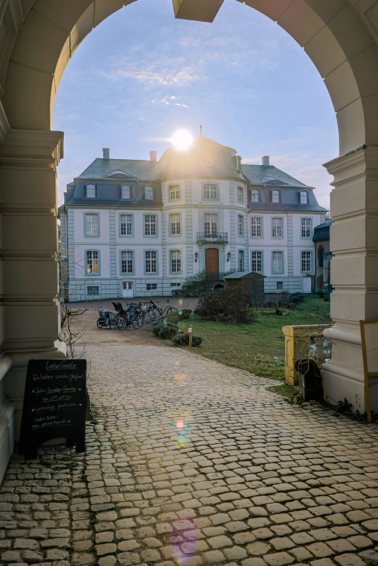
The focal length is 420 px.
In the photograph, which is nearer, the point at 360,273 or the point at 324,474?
the point at 324,474

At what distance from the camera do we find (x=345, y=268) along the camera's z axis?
5797mm

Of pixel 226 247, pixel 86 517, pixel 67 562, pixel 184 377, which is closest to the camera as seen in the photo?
pixel 67 562

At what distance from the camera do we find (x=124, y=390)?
23.7ft

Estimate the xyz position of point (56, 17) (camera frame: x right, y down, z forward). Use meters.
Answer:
(-1.47, -2.94, 4.60)

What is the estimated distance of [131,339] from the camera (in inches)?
582

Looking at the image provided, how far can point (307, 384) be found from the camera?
626cm

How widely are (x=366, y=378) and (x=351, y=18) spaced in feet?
15.3

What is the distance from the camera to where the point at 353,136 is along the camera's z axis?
5.70 meters

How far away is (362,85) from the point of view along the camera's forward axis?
544 centimetres

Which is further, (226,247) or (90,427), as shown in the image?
(226,247)

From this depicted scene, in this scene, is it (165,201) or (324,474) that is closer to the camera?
(324,474)

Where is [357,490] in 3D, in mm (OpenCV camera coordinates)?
(1434, 1762, 3581)

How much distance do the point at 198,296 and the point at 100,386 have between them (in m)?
26.9

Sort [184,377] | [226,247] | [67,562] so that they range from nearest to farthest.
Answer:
[67,562], [184,377], [226,247]

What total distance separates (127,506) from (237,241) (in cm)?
3477

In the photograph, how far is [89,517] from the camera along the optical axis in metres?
3.20

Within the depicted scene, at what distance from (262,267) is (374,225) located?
3447cm

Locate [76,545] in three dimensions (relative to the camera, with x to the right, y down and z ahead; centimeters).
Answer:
(-76, 177, 284)

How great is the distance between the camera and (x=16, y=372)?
15.0 feet

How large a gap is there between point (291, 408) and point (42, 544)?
4.01 meters

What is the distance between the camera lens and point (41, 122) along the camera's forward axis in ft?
15.3

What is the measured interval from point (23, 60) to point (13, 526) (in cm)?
448
